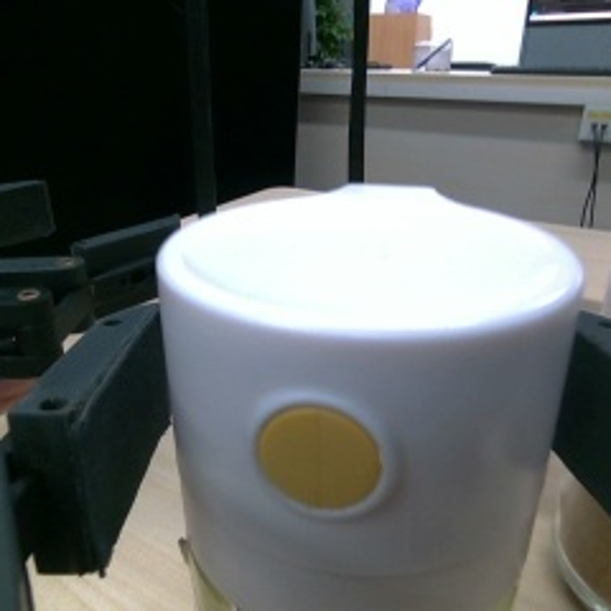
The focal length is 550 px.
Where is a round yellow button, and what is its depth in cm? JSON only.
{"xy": [319, 459], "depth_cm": 6.8}
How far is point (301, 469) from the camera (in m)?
0.07
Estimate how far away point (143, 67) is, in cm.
144.1
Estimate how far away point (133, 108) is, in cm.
143.4
